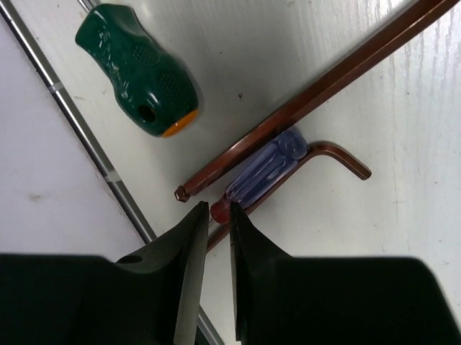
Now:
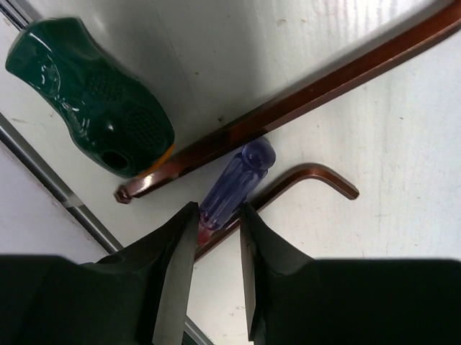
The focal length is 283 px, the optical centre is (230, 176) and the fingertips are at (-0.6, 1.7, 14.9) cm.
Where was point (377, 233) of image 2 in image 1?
[395, 224]
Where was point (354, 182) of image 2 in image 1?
[366, 162]
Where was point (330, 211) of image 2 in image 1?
[345, 195]
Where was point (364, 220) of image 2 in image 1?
[380, 207]
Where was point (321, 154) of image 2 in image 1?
[333, 132]
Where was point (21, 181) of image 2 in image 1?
[74, 152]
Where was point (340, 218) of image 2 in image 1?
[355, 203]
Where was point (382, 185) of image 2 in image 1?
[396, 166]
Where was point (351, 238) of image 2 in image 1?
[368, 229]
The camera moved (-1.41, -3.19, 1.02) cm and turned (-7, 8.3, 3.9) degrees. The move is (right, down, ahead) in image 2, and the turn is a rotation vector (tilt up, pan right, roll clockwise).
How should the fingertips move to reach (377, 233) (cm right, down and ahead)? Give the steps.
Match in image 1: (395, 224)
Lens distortion: small
With the camera's turn undone = (395, 224) rotated by (7, -8.3, -3.9) degrees = (344, 178)
Disparity in y = 178 - 233 = -55 px
Pixels from centre = 178 - 176 = 2 px
Depth = (focal length · move down - pixels from centre · move ahead) / disparity = (283 · (-3.19) - 2 · 1.02) / (-55) = (-902.77 - 2.04) / (-55) = -904.81 / (-55) = 16.5 cm
Right of the camera = (x - centre x) · depth / focal length = (377 - 230) · 16.5 / 283 = 8.6 cm
Down from the camera = (y - centre y) · depth / focal length = (233 - 176) · 16.5 / 283 = 3.3 cm
From the fingertips = (right, down, depth) - fingertips = (8.6, 3.3, 16.5) - (-0.6, 1.7, 14.9) = (9.2, 1.6, 1.6) cm
Between the fingers? no
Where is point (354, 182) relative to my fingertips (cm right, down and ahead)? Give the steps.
Match in image 1: (366, 162)
Lens distortion: small
With the camera's turn undone = (366, 162) rotated by (7, -8.3, -3.9) degrees = (318, 121)
Disparity in y = 121 - 182 = -61 px
Pixels from centre = 121 - 176 = -55 px
Depth = (focal length · move down - pixels from centre · move ahead) / disparity = (283 · (-3.19) - (-55) · 1.02) / (-61) = (-902.77 - (-56.1)) / (-61) = -846.67 / (-61) = 13.9 cm
Right of the camera = (x - centre x) · depth / focal length = (354 - 230) · 13.9 / 283 = 6.1 cm
Down from the camera = (y - centre y) · depth / focal length = (182 - 176) · 13.9 / 283 = 0.3 cm
From the fingertips = (right, down, depth) - fingertips = (6.1, 0.3, 13.9) - (-0.6, 1.7, 14.9) = (6.7, -1.4, -1.0) cm
Between the fingers? no
